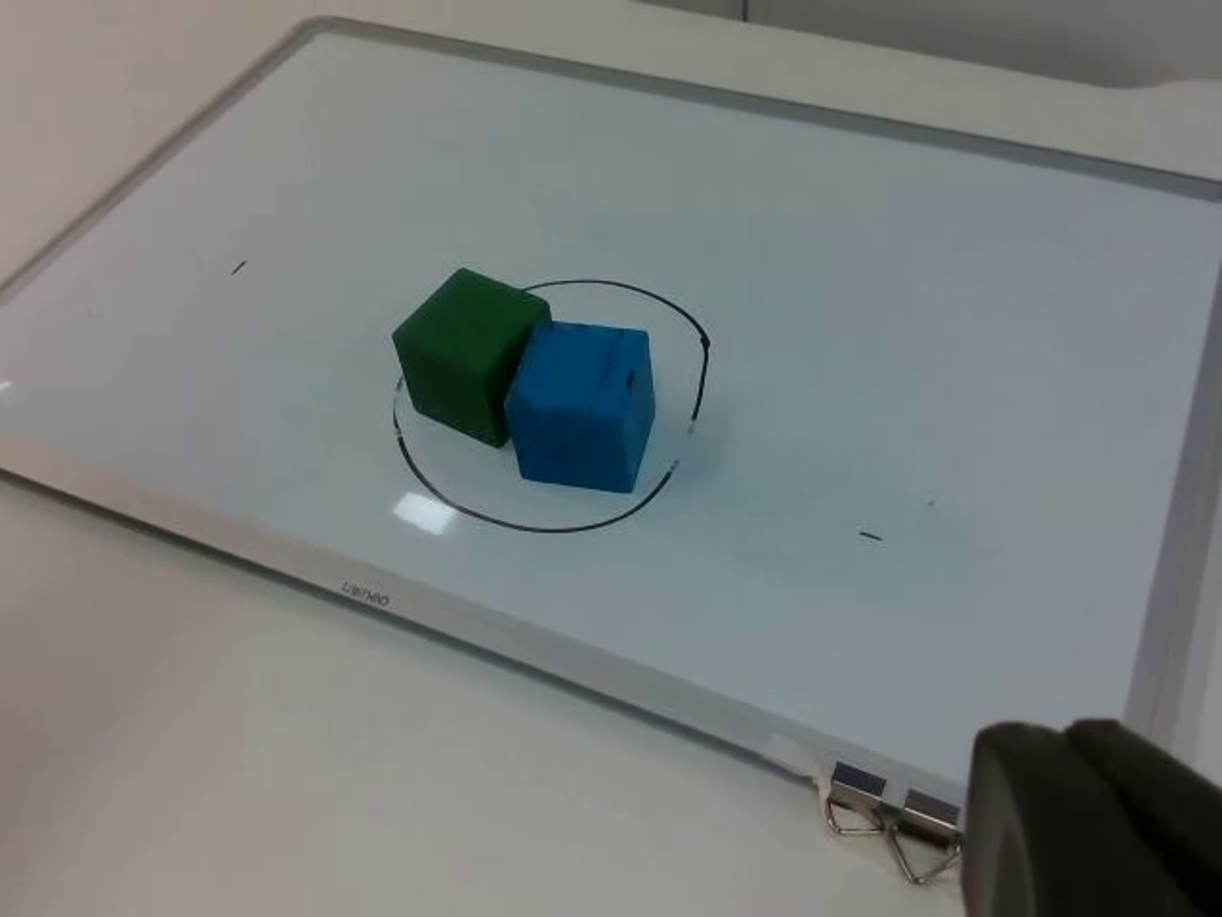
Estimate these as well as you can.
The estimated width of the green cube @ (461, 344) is 54 mm.
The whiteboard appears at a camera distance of 463 mm.
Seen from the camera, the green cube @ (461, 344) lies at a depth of 485 mm.
